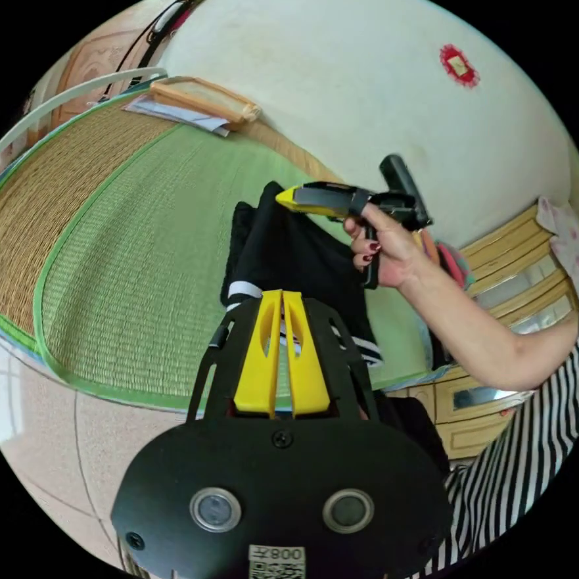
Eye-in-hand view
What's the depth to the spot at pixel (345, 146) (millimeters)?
783 mm
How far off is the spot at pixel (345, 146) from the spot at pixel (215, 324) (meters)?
1.052 m
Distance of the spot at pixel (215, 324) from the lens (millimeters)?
209 mm
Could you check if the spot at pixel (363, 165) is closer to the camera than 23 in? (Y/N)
N
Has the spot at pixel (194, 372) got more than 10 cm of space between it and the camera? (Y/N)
Y
